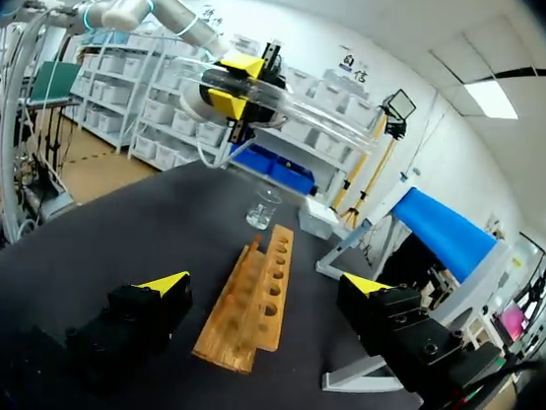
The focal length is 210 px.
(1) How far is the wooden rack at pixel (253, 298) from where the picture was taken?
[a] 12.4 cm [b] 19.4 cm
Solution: b
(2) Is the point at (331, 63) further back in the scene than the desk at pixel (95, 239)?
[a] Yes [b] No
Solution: a
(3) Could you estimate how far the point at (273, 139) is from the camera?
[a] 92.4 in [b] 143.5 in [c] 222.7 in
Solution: a
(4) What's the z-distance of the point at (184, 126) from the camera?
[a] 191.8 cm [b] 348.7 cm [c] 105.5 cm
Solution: a
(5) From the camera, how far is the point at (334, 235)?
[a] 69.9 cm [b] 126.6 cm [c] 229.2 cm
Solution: a
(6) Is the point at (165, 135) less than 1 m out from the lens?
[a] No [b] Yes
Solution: a
